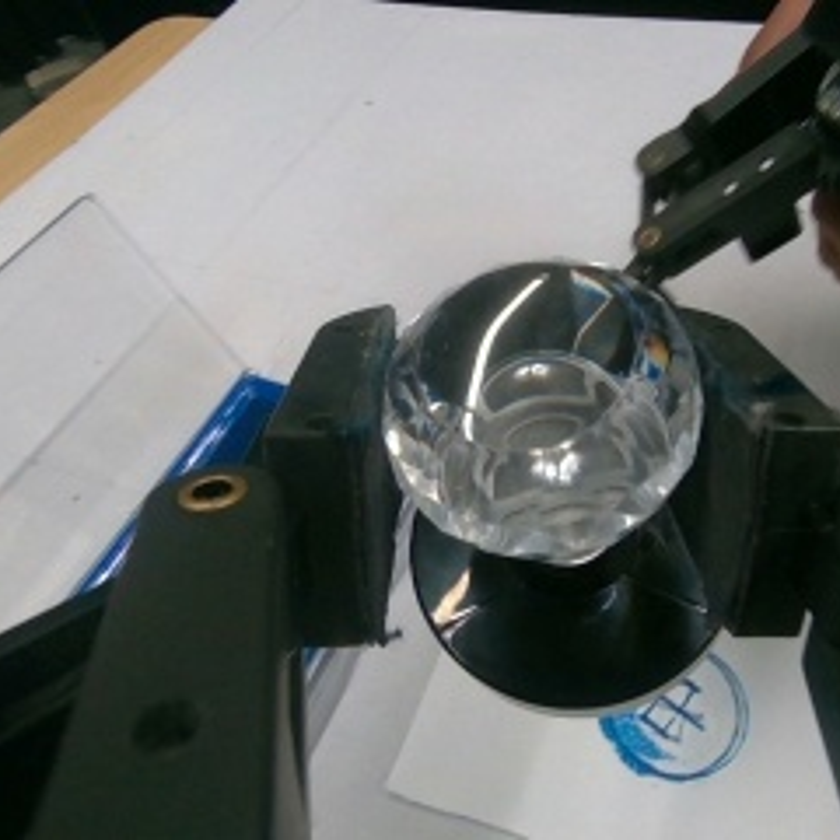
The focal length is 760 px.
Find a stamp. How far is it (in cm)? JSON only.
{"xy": [680, 740], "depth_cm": 21.0}
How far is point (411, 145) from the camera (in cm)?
41.3
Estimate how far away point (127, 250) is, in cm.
26.0
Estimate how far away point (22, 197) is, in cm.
41.8
